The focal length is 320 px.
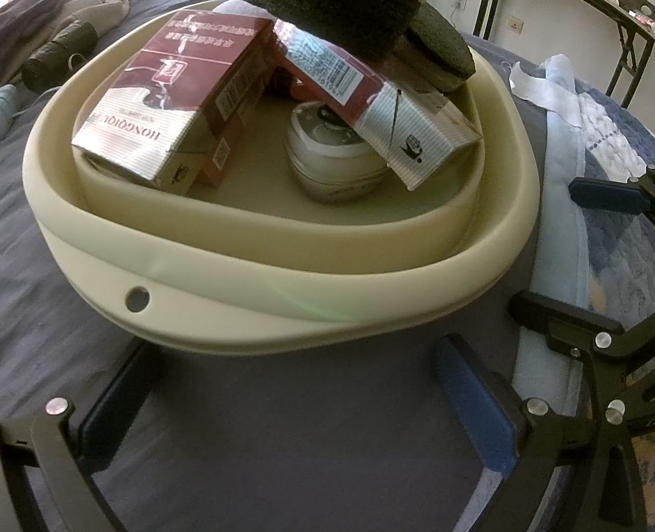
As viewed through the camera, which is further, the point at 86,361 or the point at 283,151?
the point at 283,151

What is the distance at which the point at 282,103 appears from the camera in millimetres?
143

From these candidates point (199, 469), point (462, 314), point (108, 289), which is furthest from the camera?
point (462, 314)

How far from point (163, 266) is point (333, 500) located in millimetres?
92

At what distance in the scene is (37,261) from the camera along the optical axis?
0.100m

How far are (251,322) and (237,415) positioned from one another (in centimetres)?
5.1

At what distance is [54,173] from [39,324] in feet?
0.198

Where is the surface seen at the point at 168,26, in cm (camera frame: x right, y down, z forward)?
(-6.5, -10.0, 9.6)

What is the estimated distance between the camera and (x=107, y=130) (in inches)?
3.35

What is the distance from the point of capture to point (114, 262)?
7.0 cm

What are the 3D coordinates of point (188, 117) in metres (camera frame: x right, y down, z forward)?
(-0.043, -0.046, 0.087)

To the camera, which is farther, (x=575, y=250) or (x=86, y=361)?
(x=575, y=250)

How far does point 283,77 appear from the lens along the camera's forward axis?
129 millimetres

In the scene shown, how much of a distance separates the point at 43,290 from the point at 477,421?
6.50 inches

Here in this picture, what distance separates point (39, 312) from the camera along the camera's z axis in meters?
0.091

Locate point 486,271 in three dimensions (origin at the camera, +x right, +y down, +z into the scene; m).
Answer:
(0.045, 0.002, 0.084)

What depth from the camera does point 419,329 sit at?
12.5 centimetres

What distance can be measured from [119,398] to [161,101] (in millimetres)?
95

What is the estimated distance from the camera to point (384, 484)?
93mm

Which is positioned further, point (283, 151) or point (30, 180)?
point (283, 151)

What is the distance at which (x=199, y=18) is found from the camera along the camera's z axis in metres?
0.098

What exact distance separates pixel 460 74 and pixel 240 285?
15.3cm

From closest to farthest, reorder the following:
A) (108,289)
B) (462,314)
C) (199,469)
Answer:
1. (108,289)
2. (199,469)
3. (462,314)
